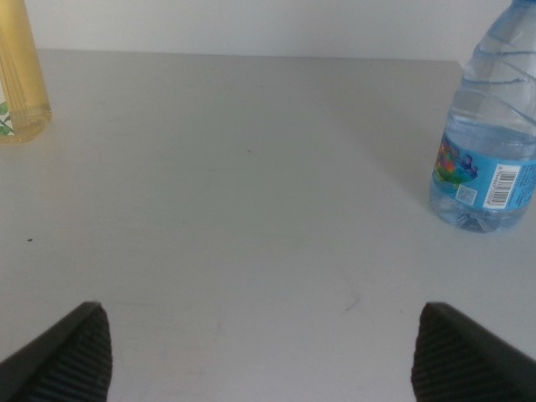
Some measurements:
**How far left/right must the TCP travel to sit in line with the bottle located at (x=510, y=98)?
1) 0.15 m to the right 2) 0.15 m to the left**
1

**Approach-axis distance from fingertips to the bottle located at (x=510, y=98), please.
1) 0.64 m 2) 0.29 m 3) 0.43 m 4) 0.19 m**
4

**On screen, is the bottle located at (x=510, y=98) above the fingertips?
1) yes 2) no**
1

